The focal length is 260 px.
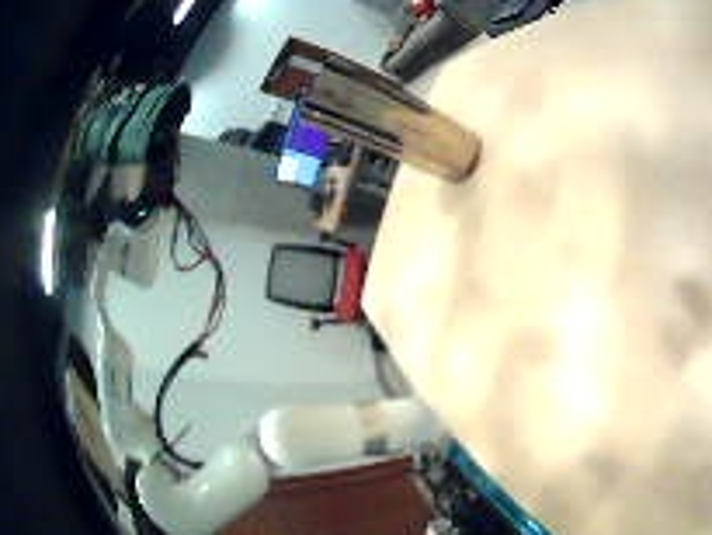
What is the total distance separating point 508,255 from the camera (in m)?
0.257

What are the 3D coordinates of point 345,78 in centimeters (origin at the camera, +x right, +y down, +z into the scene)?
(-4.1, -23.5, 31.8)

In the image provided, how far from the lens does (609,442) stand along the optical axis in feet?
0.361

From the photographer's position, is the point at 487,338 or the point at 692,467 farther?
the point at 487,338

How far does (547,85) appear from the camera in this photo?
23.9 cm

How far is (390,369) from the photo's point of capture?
2.336 metres

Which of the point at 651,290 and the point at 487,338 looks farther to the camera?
the point at 487,338

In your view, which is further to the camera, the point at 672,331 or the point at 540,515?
the point at 540,515

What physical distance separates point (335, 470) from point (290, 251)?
145.4 cm

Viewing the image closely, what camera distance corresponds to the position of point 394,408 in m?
0.452

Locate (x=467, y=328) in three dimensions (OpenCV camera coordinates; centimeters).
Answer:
(13.5, 7.9, 31.2)

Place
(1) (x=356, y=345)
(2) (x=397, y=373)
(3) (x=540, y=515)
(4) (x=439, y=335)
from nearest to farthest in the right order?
(3) (x=540, y=515)
(4) (x=439, y=335)
(2) (x=397, y=373)
(1) (x=356, y=345)

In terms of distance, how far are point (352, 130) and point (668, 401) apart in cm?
45.2

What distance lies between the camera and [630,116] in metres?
0.126

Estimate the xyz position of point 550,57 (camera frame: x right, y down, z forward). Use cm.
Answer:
(22.1, -31.5, 24.1)

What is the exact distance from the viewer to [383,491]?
141.6 cm

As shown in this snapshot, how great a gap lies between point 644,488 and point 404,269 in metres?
0.497

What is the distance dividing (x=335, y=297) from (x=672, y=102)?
220.1 cm

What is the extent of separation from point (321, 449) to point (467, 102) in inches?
25.22

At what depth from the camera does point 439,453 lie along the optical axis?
428mm

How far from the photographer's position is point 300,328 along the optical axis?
244.3cm

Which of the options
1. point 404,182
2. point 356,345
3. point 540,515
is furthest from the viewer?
point 356,345

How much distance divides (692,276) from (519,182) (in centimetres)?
22.3
